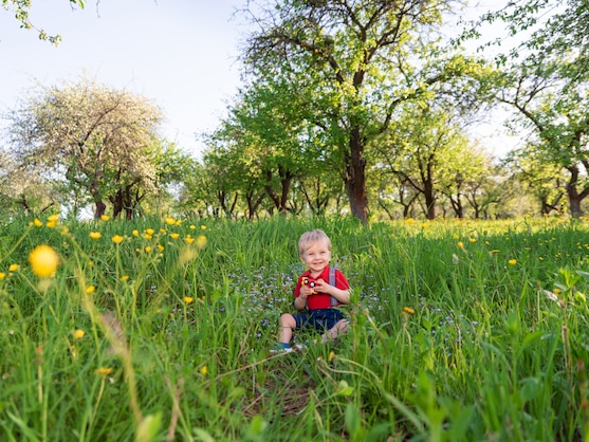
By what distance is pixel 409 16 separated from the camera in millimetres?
14012

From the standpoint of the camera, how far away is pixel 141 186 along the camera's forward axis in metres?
27.1

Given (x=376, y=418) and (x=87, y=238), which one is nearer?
(x=376, y=418)

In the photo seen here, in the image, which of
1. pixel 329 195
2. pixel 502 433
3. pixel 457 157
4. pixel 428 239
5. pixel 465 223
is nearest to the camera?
pixel 502 433

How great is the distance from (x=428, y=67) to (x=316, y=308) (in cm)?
1405

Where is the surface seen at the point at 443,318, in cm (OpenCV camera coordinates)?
(121, 79, 282)

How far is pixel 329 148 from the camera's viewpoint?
51.9 feet

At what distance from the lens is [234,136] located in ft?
97.0

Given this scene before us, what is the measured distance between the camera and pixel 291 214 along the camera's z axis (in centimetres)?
686

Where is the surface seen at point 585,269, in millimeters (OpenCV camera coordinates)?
(2871, 475, 3455)

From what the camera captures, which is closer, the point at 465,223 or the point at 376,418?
the point at 376,418

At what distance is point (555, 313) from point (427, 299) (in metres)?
0.95

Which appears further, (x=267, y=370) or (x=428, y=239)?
(x=428, y=239)

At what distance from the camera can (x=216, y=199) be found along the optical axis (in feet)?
127

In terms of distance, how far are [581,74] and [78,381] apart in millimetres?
10139

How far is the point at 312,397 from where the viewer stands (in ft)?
4.95

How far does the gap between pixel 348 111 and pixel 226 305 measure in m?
11.8

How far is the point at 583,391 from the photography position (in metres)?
1.06

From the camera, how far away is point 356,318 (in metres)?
2.02

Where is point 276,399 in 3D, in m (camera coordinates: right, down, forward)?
(-0.11, 1.06, 2.06)

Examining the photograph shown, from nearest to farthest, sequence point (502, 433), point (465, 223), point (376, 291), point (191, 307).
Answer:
point (502, 433), point (191, 307), point (376, 291), point (465, 223)

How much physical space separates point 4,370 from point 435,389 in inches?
80.2

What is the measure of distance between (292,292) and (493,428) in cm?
259
